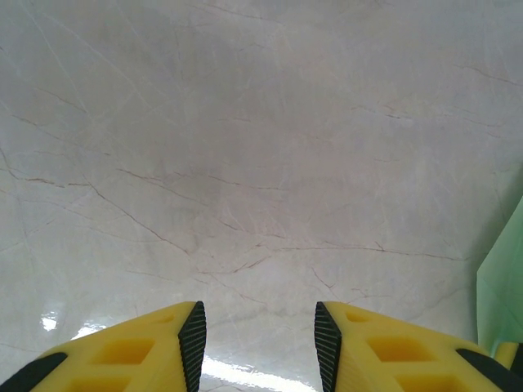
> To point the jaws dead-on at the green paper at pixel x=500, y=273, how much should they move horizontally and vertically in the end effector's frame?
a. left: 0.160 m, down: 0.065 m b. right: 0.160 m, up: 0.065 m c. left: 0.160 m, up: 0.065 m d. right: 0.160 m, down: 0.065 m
d
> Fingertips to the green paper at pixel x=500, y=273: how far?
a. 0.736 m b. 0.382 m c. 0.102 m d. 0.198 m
d
